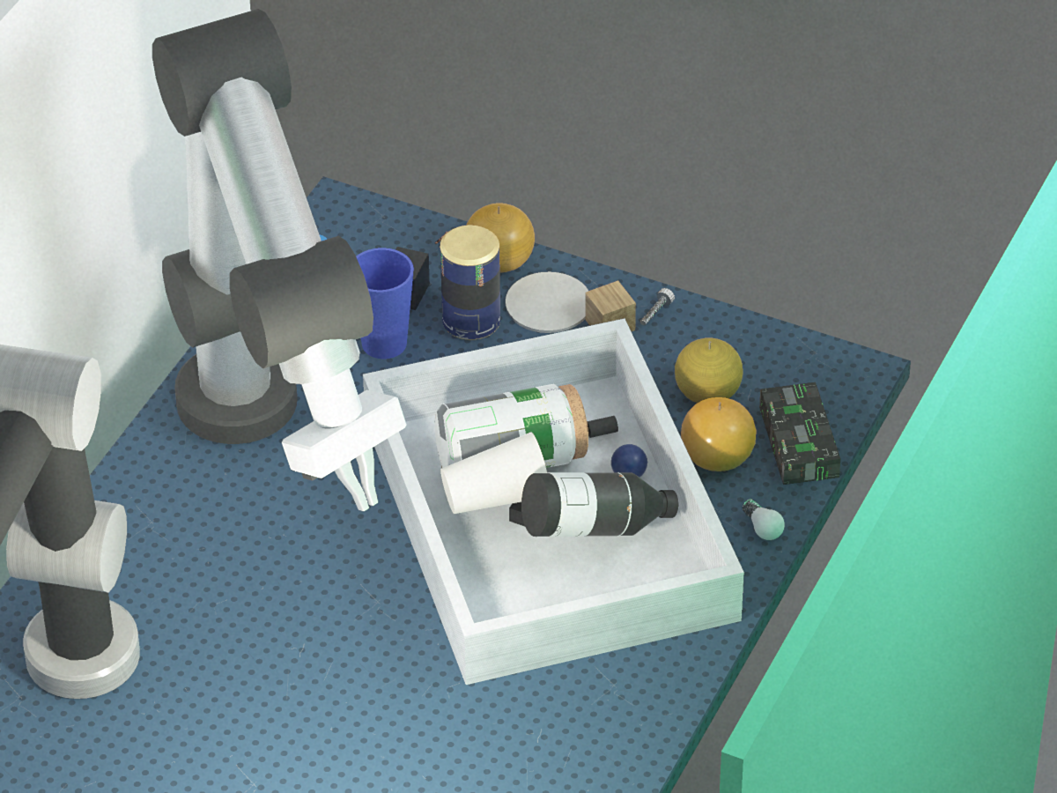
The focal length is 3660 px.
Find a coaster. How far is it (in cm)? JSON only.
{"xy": [547, 302], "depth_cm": 417.6}
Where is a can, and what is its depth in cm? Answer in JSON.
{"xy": [470, 282], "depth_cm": 407.1}
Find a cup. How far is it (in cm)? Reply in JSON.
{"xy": [492, 475], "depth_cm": 385.2}
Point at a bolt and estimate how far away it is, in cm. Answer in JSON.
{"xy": [662, 300], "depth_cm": 416.5}
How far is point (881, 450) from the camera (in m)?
5.22
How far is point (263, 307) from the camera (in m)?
3.52
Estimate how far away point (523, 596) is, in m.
3.85
